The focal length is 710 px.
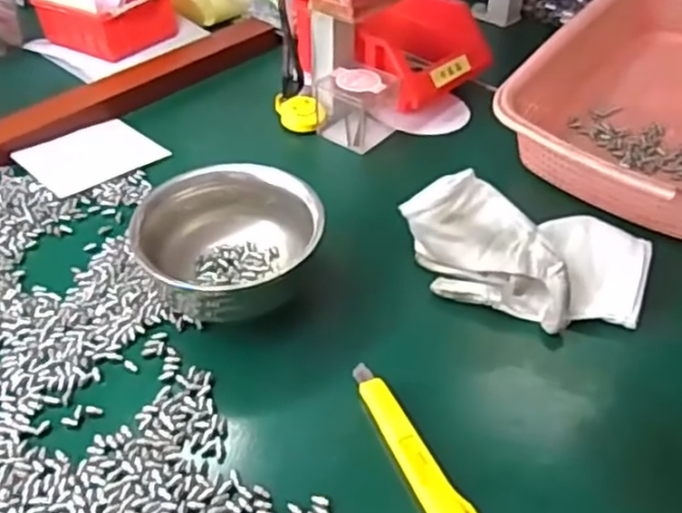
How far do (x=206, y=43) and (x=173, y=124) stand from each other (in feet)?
0.423

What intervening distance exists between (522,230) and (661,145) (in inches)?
8.66

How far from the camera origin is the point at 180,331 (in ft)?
1.586

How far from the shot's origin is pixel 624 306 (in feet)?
1.579

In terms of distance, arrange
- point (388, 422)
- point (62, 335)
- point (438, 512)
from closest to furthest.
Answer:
point (438, 512)
point (388, 422)
point (62, 335)

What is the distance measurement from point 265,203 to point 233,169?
0.033 m

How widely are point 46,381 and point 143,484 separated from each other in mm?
103

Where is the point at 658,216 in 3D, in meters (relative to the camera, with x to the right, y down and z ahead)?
(0.238, -0.031, 0.534)

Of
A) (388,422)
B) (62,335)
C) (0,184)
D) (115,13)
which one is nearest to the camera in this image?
(388,422)

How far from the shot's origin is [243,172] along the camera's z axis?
0.487 m

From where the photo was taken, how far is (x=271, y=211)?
1.610ft

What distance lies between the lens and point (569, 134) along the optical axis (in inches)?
25.08

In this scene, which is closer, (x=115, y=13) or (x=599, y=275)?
(x=599, y=275)

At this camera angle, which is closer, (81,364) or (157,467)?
(157,467)

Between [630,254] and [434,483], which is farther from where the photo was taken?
[630,254]

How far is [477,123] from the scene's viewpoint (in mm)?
679

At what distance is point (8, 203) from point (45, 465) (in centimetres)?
25.0

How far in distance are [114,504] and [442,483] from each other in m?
0.177

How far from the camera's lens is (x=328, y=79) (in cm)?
63.7

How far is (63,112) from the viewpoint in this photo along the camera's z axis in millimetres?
665

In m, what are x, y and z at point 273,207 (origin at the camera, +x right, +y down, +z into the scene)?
(-0.047, -0.035, 0.489)

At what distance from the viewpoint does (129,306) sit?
49.2 cm

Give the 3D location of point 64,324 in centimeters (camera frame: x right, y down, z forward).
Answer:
(-18.8, 4.6, 47.9)
